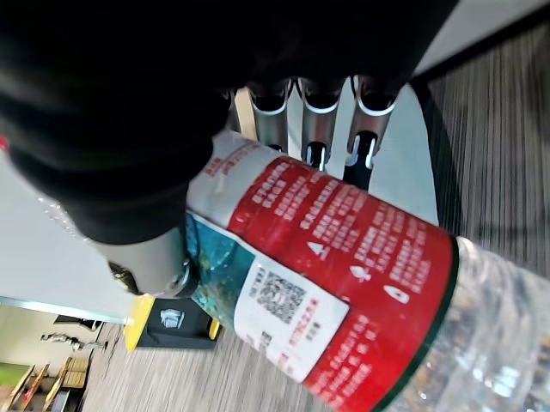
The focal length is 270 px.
Operator: Camera-to-spot at pixel column 411, row 373 range, in m? Roughly is fine.
Robot: 0.07
Operator: What's the distance from my viewpoint to the spot at pixel column 403, row 257, in m? Roughly is fine.
Robot: 0.07
Operator: If I drew a straight line from the spot at pixel column 201, row 321 to the spot at pixel column 36, row 115, how long would it be, in m? Roughly is fine.
Robot: 1.46
Operator: Which sits further from the lens, the spot at pixel column 36, row 115 or the spot at pixel column 201, row 321?
Robot: spot at pixel column 201, row 321
Operator: If you measured straight from the spot at pixel column 411, row 373 to the spot at pixel column 403, row 257 with a ruler, what would you get, in m? Roughly is fine.
Robot: 0.03
Operator: Need to know the nearer one: the spot at pixel column 412, row 326 or the spot at pixel column 454, row 141.
Robot: spot at pixel column 412, row 326
Operator: what depth is the spot at pixel column 426, row 361 at
Measure in m. Roughly is fine.
Robot: 0.07
